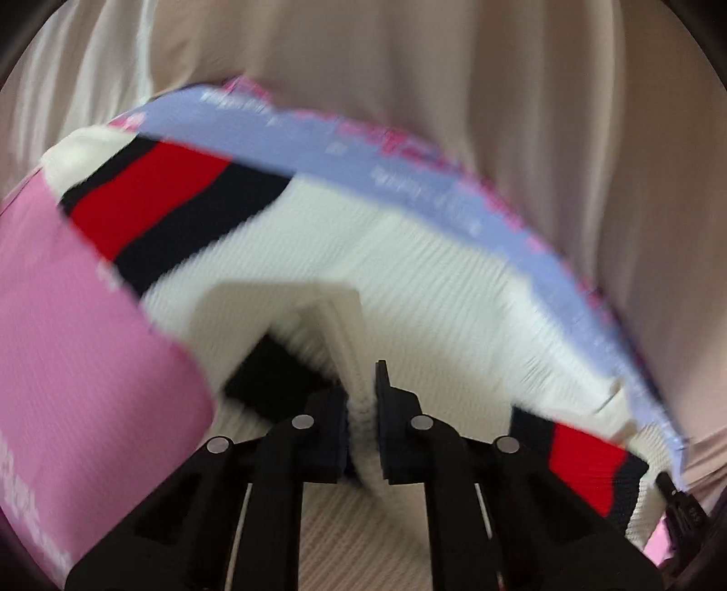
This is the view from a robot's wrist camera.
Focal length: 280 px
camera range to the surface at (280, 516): 4cm
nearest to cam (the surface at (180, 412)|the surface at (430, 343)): the surface at (180, 412)
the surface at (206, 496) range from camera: 5cm
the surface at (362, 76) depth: 29cm
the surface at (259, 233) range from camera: 18cm
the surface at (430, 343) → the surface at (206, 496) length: 15cm
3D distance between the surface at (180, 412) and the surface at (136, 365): 4cm
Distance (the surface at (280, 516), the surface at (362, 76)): 42cm
